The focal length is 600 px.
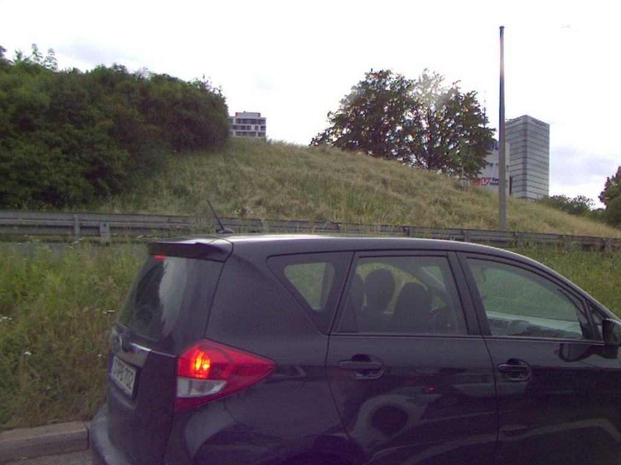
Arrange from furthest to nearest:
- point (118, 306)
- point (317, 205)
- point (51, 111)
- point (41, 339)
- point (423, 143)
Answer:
1. point (423, 143)
2. point (317, 205)
3. point (51, 111)
4. point (41, 339)
5. point (118, 306)

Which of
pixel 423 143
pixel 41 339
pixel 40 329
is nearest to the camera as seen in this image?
pixel 40 329

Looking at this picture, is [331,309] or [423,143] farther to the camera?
[423,143]

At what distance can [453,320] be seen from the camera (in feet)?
9.93

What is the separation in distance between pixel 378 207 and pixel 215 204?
346 inches

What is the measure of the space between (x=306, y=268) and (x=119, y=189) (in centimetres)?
2396

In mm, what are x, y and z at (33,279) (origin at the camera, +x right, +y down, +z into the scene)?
(-2775, 449, 5874)

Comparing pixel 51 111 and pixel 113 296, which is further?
pixel 51 111

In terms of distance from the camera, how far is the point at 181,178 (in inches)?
1040

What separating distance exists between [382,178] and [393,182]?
109cm

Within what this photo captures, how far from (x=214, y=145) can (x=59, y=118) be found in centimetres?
1248

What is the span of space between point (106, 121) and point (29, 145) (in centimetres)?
342

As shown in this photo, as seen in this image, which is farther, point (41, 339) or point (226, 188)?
point (226, 188)

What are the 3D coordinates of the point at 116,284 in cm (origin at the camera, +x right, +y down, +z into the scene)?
(-90, 23, 274)

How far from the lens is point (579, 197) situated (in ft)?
242

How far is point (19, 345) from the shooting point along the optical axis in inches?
203

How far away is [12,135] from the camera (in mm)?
21463

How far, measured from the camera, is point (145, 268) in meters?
2.50

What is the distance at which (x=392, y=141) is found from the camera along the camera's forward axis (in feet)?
181

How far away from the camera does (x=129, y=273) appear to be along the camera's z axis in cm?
261

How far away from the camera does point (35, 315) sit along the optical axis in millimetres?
5550

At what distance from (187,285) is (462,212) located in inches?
1319

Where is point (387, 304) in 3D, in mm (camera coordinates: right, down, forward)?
(407, 369, 3158)
